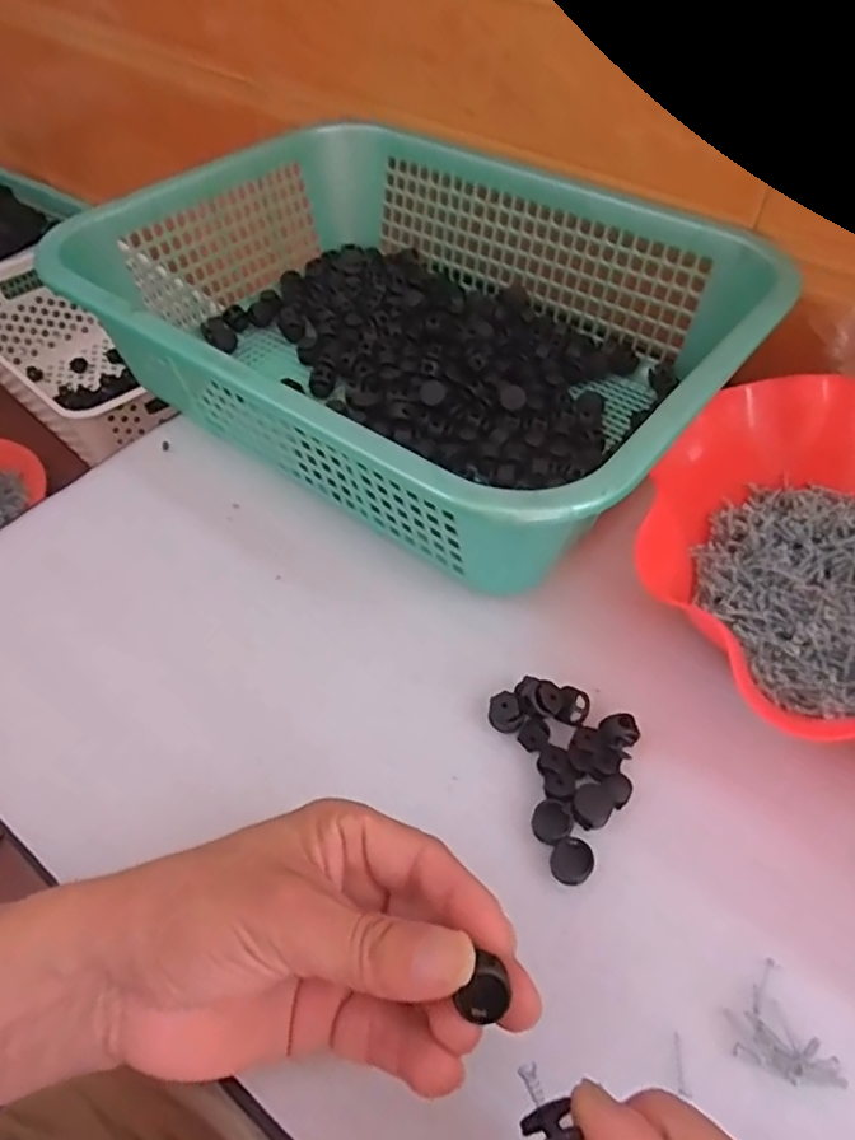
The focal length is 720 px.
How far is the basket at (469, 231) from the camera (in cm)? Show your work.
Endpoints: (76, 216), (595, 523)
True size ~ 37.7 cm
Size in pixels = sqrt((595 - 76)**2 + (523 - 216)**2) = 603 px
Distance from the camera = focal length * true size / size in pixels = 720 * 37.7 / 603 = 45.0 cm
